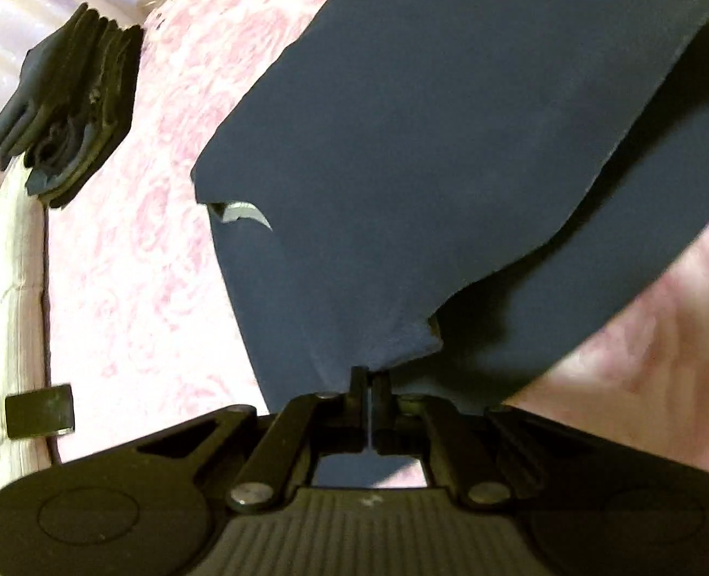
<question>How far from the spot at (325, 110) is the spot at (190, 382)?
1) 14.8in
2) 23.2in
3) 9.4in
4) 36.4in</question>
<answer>3)</answer>
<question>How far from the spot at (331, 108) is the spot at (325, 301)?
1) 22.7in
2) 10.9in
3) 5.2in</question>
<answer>3)</answer>
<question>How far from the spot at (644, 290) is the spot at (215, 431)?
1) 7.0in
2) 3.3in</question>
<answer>1)</answer>
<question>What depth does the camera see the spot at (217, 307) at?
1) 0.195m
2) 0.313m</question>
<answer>2)</answer>
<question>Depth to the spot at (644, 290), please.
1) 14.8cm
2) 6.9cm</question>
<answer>1)</answer>
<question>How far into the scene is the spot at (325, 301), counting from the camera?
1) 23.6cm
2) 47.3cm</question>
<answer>1)</answer>
